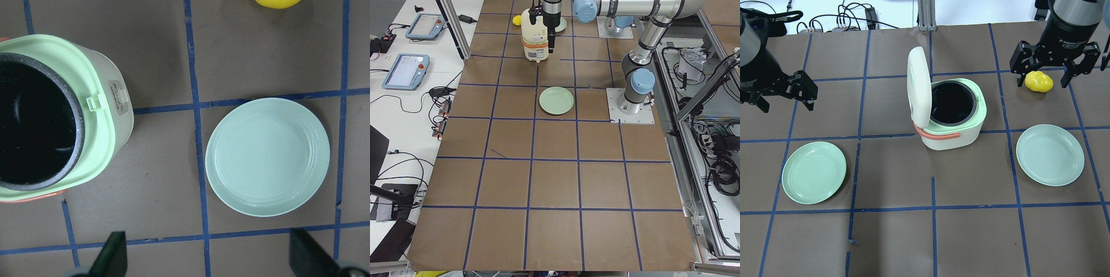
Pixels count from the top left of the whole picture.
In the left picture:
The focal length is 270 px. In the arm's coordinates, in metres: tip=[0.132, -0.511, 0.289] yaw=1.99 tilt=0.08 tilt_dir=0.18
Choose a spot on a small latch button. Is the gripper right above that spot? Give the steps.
Small latch button: pixel (93, 101)
Where the gripper would land: (196, 144)
Error right in the image ≈ -0.102 m
Error up in the image ≈ 0.078 m
Image right, in the arm's axes = (cos(yaw), sin(yaw)) = (cos(1.99), sin(1.99)) = (-0.407, 0.913)
Image up, in the arm's axes = (-sin(yaw), cos(yaw)) = (-0.913, -0.407)
Move = error right * image right + error up * image up = -0.102 * (-0.407, 0.913) + 0.078 * (-0.913, -0.407) = (-0.030, -0.125) m
New position = tip + move = (0.132, -0.511) + (-0.030, -0.125) = (0.102, -0.636) m
Distance to move = sqrt((-0.030)^2 + (-0.125)^2) = 0.129 m
Lined up (within 0.02 m)? 0.129 >= 0.02, so no
